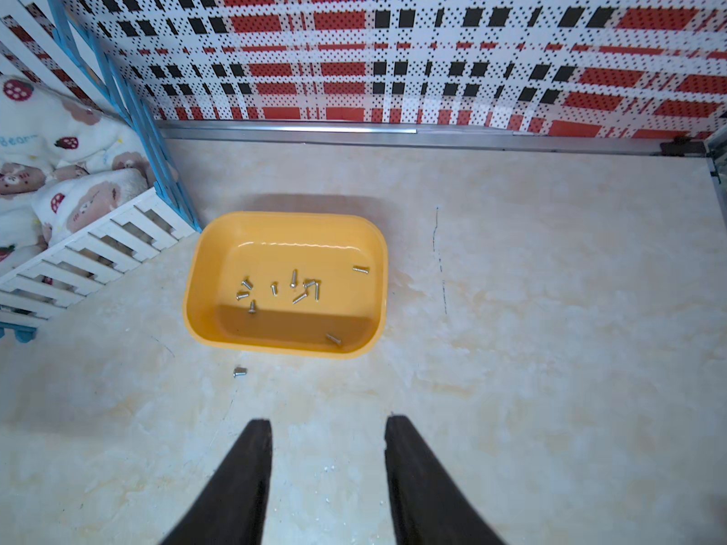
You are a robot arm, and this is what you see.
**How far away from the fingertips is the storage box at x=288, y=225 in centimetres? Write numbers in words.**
Thirty-four centimetres

